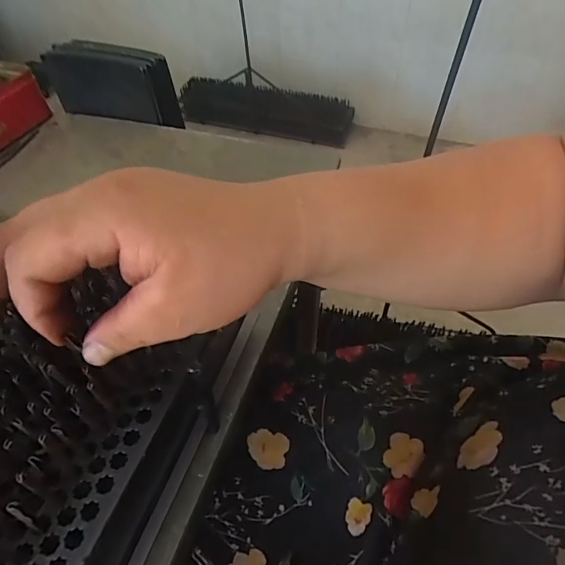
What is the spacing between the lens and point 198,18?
1.342m

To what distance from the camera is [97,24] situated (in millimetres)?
1529

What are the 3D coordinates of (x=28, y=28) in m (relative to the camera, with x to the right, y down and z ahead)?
(-0.881, -0.881, 1.569)

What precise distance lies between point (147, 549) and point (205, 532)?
124 mm

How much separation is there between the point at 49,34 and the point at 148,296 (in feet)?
5.991

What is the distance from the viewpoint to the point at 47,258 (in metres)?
0.169

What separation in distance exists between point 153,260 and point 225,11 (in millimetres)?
1308

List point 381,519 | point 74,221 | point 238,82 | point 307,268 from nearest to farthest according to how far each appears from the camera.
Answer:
1. point 74,221
2. point 307,268
3. point 381,519
4. point 238,82

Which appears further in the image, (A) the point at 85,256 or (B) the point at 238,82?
(B) the point at 238,82

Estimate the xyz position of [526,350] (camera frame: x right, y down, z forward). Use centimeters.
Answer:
(22.4, 6.2, 41.4)

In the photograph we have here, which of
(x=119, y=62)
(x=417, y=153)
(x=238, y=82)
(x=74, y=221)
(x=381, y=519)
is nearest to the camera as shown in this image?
(x=74, y=221)

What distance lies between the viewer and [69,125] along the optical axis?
1.951 feet

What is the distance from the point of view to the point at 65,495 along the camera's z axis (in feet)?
0.694

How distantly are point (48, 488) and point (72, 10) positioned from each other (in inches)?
68.03

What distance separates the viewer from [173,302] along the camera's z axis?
0.178m

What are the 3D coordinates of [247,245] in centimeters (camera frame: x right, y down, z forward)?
(-1.4, -1.5, 18.6)

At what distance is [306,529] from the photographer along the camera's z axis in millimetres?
350

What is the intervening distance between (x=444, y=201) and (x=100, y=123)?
0.474m

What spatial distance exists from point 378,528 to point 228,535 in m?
0.128

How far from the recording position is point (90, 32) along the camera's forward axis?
1556 millimetres

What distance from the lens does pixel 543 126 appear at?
1397mm

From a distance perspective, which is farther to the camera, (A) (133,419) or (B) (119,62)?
(B) (119,62)

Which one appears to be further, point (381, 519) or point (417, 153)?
point (417, 153)
